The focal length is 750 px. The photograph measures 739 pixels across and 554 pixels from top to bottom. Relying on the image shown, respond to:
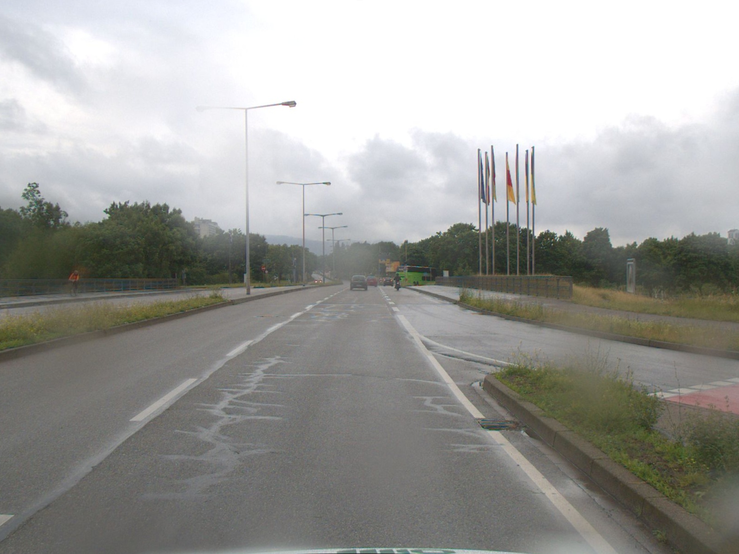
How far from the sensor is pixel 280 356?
43.3 feet

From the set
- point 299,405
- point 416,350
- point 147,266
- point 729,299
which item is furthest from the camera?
point 147,266

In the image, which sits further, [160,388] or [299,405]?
[160,388]

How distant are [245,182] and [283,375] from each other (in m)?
32.3

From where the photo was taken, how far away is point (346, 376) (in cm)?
1085

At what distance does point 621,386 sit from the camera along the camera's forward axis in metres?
9.23

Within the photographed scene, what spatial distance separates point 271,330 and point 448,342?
487cm

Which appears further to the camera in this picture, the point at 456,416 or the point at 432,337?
the point at 432,337

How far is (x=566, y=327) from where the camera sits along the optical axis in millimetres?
22184

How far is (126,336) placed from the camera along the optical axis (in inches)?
664

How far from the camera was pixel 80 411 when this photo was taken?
25.6 ft

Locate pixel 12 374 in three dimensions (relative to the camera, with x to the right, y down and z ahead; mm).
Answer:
(-5088, 1326, 10558)

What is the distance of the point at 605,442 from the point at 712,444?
44.4 inches

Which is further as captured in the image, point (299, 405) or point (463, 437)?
point (299, 405)

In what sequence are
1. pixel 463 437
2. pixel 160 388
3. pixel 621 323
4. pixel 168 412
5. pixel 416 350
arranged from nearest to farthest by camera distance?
1. pixel 463 437
2. pixel 168 412
3. pixel 160 388
4. pixel 416 350
5. pixel 621 323

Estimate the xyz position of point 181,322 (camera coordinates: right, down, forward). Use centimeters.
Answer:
(-543, 124, 2149)

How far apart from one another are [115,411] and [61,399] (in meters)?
1.14

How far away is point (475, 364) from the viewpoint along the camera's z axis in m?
12.5

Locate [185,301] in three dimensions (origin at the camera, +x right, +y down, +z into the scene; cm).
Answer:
(-681, 87, 2752)

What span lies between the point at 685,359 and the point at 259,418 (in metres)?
9.92

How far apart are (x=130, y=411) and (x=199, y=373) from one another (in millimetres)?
2991

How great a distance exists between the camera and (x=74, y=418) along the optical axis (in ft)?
24.0

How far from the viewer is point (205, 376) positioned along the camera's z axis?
425 inches
